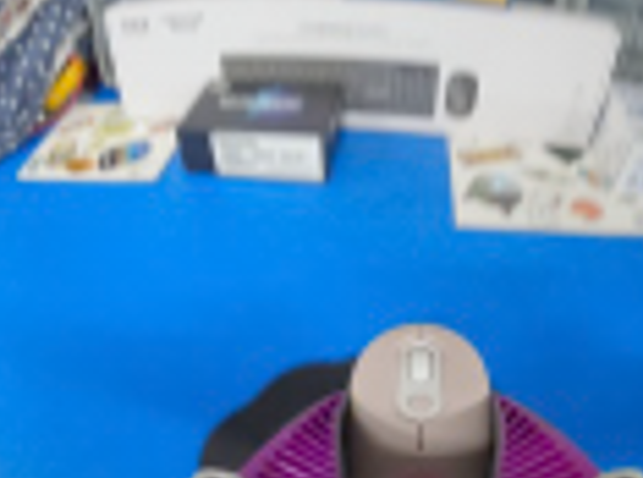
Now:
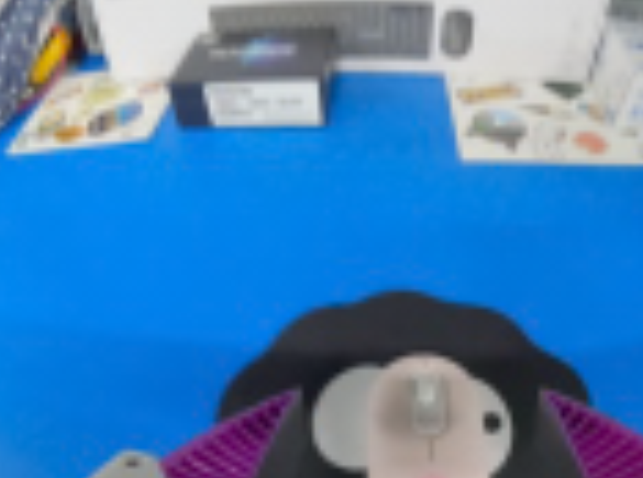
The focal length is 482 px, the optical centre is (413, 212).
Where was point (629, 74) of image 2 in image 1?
[629, 141]
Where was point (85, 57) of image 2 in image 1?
[99, 88]
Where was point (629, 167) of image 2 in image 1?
[623, 235]
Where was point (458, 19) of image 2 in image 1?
[463, 81]
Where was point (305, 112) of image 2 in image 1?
[306, 167]
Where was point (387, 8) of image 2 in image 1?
[393, 67]
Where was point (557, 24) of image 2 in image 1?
[561, 89]
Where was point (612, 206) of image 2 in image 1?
[603, 274]
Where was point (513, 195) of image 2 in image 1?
[505, 260]
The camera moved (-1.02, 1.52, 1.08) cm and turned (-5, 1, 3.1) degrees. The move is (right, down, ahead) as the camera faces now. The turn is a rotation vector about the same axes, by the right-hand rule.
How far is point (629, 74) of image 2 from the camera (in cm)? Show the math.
Match in image 1: (629, 141)
Lens distortion: too large to triangulate
Depth by eye ≈ 40.9 cm
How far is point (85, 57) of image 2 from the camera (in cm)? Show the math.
Match in image 1: (99, 88)
Lens distortion: too large to triangulate
Depth by eye ≈ 52.7 cm
